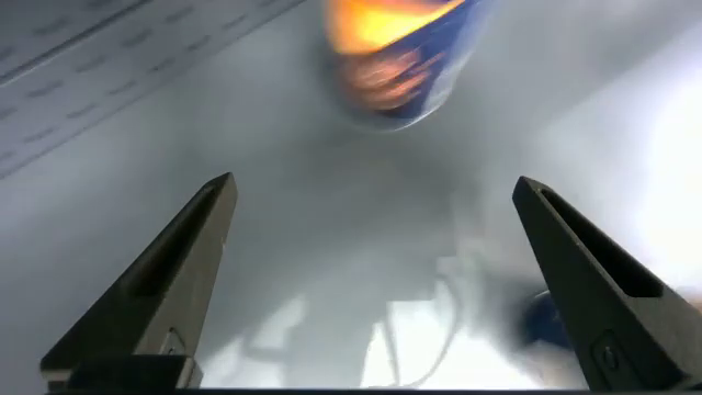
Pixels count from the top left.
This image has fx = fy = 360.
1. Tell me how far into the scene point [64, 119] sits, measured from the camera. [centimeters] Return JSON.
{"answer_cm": 20.6}
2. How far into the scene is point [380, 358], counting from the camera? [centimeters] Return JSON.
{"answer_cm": 19.0}
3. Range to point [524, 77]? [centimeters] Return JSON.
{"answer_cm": 21.9}
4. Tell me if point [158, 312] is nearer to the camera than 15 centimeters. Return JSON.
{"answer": true}
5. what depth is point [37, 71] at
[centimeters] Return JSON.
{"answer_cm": 17.5}
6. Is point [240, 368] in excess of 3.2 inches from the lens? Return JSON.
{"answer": true}
